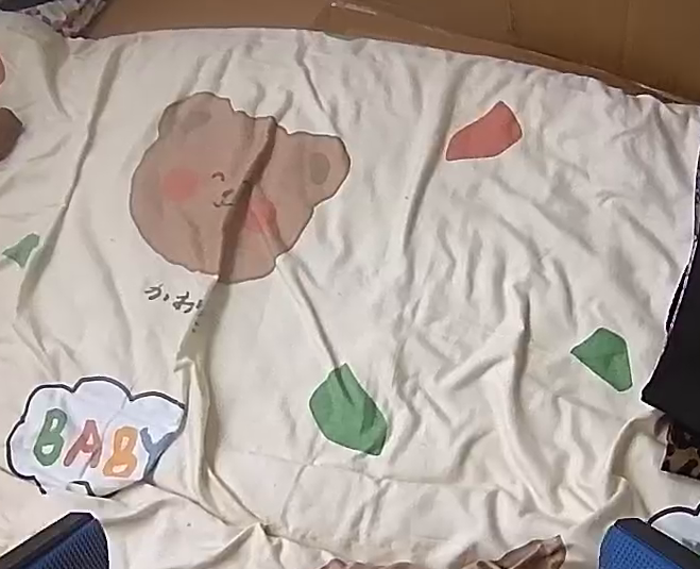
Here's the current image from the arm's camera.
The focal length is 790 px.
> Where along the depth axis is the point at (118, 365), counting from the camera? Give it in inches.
Around 25.0 inches.
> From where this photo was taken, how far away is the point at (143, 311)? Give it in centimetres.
Somewhere near 65.4 centimetres.
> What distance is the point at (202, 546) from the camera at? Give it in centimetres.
The point at (202, 546) sits about 54.9 centimetres away.
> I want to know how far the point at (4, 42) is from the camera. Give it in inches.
Somewhere near 31.0 inches.
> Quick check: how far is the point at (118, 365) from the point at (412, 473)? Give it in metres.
It comes to 0.258 metres.
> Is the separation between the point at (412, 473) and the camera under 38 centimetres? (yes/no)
no
